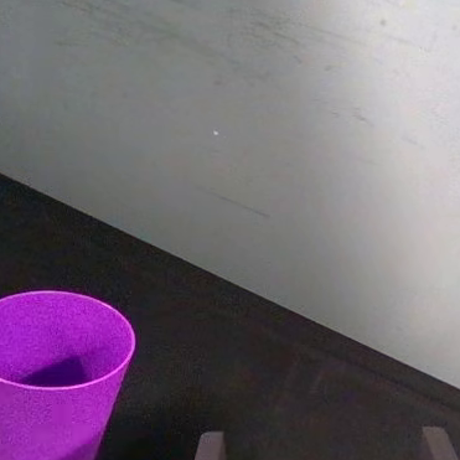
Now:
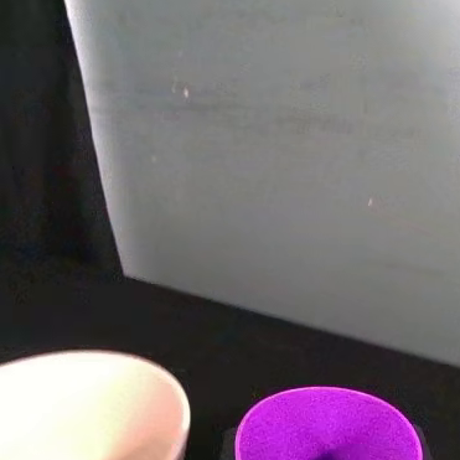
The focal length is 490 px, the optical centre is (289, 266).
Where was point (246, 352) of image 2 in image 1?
[40, 237]
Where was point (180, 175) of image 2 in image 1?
[24, 51]
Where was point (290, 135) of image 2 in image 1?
[151, 44]
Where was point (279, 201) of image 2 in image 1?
[127, 109]
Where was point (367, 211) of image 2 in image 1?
[211, 141]
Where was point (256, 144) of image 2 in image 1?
[113, 42]
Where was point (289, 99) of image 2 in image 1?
[156, 6]
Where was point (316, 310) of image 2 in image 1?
[145, 227]
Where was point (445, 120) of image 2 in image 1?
[297, 73]
